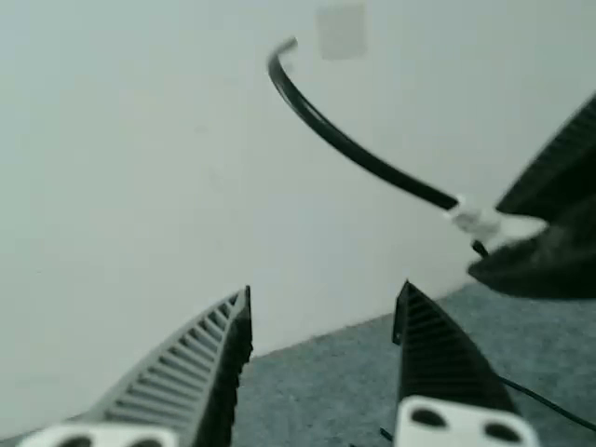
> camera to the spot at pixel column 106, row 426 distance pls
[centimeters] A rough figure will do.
7 centimeters.
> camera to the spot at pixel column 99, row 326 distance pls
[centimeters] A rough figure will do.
48 centimeters.
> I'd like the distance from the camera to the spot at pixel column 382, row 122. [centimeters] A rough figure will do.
51 centimeters.
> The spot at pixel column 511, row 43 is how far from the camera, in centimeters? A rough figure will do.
52 centimeters.
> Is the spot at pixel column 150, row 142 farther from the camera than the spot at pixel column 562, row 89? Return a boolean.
False
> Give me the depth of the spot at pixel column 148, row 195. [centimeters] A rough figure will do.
47 centimeters.
